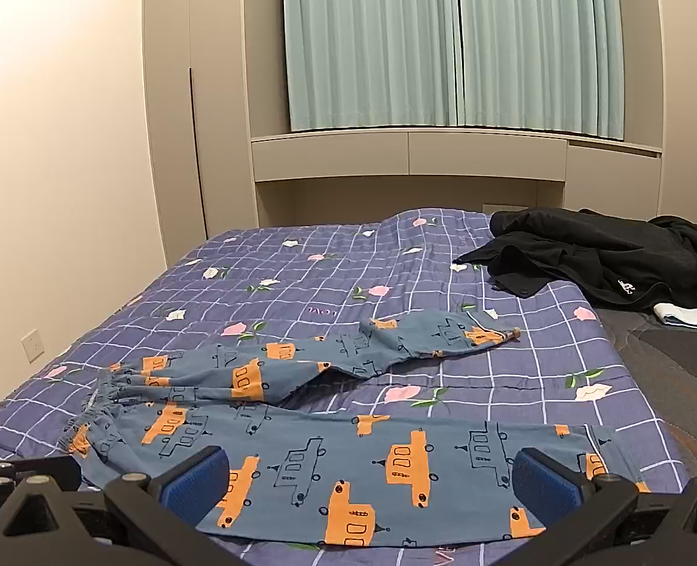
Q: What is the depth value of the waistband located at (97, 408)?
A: Seen from the camera, the waistband located at (97, 408) lies at a depth of 20.9 inches.
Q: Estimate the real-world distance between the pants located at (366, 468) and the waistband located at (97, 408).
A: A straight line from the pants located at (366, 468) to the waistband located at (97, 408) would be 15.5 inches long.
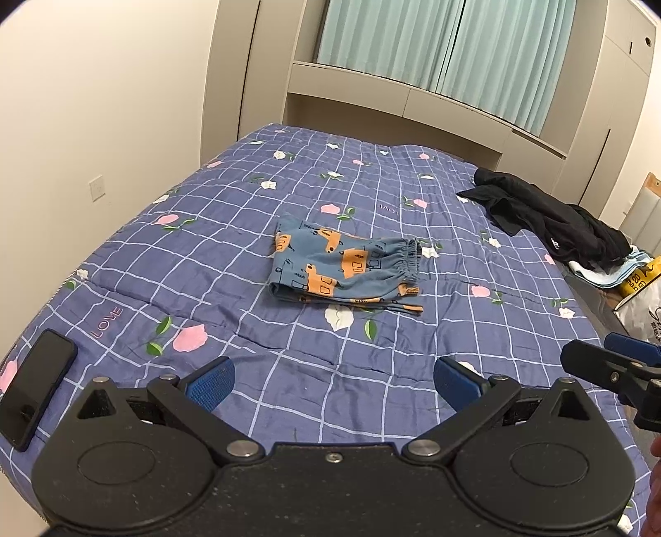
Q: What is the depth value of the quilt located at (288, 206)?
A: Seen from the camera, the quilt located at (288, 206) lies at a depth of 25.4 inches.
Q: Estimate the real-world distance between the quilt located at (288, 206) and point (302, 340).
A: A straight line from the quilt located at (288, 206) to point (302, 340) would be 14.2 inches long.
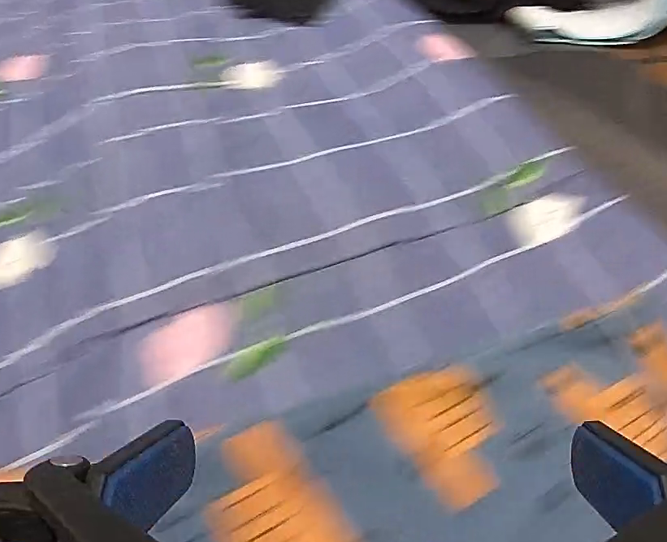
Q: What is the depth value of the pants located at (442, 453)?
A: Seen from the camera, the pants located at (442, 453) lies at a depth of 10.6 inches.
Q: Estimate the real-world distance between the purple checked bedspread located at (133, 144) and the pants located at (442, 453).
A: A straight line from the purple checked bedspread located at (133, 144) to the pants located at (442, 453) would be 11.7 inches long.
